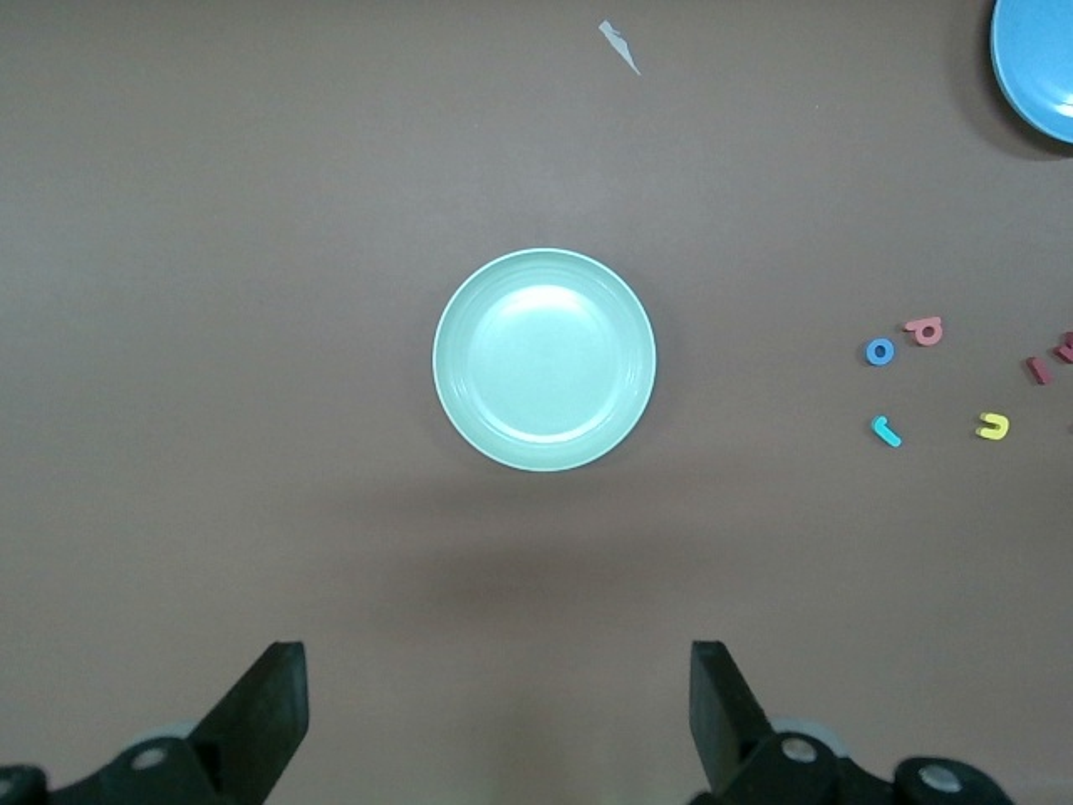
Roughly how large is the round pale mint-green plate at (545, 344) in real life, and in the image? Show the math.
True span ~ 19.8 cm
Edges: (433, 359), (656, 359)
Span in the image = 656 - 433 = 223 px
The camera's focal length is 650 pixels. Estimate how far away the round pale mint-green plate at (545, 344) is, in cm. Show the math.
Depth = focal length * true span / span in the image = 650 * 19.8 / 223 = 57.7 cm
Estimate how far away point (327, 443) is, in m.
0.61
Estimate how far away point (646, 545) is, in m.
0.62
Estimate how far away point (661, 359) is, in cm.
60.1
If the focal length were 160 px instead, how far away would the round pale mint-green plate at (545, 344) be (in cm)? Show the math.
Depth = focal length * true span / span in the image = 160 * 19.8 / 223 = 14.2 cm
